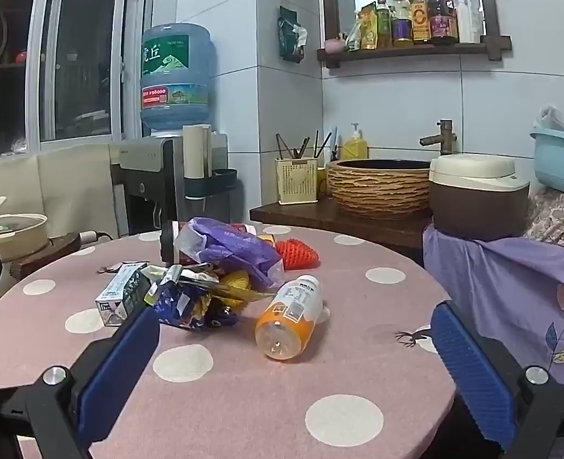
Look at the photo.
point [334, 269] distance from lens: 23.9 inches
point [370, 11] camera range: 40.7 inches
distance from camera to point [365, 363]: 13.7 inches
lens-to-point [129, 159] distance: 43.9 inches
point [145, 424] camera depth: 10.2 inches
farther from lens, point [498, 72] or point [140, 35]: Point [140, 35]
